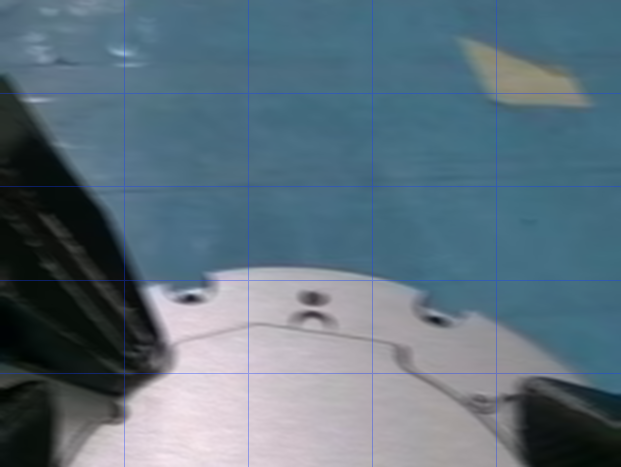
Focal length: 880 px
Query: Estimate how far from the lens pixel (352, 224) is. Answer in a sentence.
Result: The distance between the lens and pixel (352, 224) is 18.9 centimeters.
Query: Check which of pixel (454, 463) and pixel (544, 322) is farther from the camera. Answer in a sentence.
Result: Between pixel (454, 463) and pixel (544, 322), the object deeper in the scene is pixel (544, 322).
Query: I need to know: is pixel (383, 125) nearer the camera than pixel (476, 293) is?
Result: Nope.
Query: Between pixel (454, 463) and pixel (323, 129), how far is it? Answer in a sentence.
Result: Going straight from pixel (323, 129) to pixel (454, 463) covers 12.8 centimeters.
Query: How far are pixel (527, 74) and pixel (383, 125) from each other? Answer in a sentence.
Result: Pixel (527, 74) and pixel (383, 125) are 4.8 centimeters apart.
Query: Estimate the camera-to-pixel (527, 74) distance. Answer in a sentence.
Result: The range from the camera to pixel (527, 74) is 23.9 centimeters.
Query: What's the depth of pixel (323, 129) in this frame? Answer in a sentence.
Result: Pixel (323, 129) appears at a camera distance of 21.0 centimeters.
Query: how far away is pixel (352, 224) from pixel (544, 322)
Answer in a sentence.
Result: The estimated distance from pixel (352, 224) to pixel (544, 322) is 4.3 centimeters.
